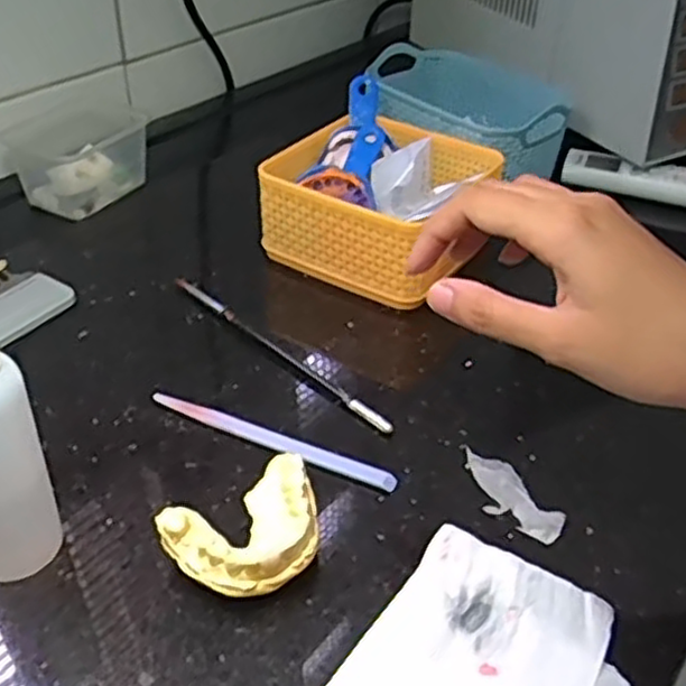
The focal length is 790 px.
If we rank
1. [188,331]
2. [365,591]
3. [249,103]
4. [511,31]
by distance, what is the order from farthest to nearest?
[249,103] → [511,31] → [188,331] → [365,591]

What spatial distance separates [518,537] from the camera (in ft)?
1.210

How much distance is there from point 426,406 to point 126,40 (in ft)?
1.583

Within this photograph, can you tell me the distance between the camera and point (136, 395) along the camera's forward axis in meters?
0.438

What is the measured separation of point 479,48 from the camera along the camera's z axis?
32.31 inches

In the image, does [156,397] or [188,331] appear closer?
[156,397]

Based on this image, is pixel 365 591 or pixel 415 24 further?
pixel 415 24

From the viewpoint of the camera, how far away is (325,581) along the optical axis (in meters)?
0.348

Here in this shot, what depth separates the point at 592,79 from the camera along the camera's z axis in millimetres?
701

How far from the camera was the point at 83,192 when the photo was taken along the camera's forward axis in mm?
625

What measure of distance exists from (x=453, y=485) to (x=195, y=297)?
214 mm

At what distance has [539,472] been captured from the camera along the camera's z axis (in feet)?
1.305

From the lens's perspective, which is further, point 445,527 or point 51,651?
point 445,527

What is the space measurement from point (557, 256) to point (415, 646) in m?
0.166

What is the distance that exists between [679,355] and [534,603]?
5.07 inches

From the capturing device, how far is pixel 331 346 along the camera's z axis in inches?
19.39

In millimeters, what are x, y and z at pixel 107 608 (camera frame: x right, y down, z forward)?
(-98, 111, 336)

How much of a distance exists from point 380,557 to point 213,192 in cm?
56.6

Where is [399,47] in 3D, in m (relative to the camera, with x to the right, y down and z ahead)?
(0.051, -0.261, 0.694)

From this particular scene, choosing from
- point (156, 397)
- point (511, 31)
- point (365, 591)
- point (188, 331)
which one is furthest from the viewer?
point (511, 31)

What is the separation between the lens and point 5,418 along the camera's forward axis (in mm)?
311

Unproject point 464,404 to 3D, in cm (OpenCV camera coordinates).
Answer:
(6.8, 3.4, 44.0)

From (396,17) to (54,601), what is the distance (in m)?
0.811
